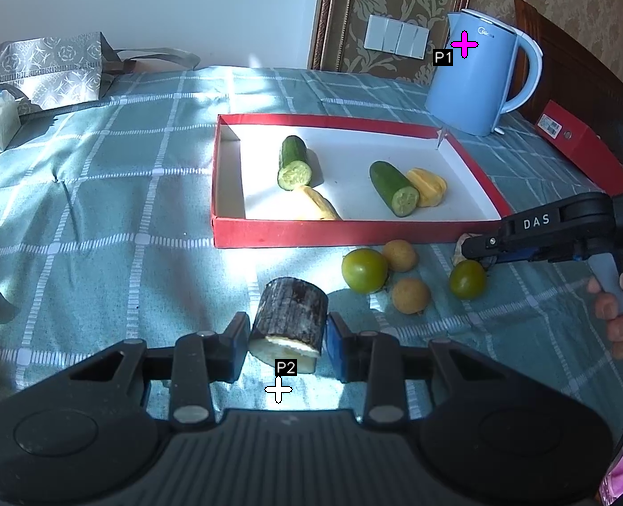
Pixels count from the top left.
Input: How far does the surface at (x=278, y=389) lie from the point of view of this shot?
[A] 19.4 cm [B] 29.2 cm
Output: [A]
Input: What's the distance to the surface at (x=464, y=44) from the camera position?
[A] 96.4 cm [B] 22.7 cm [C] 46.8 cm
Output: [C]
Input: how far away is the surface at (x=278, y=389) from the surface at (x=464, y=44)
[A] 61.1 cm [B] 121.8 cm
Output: [A]
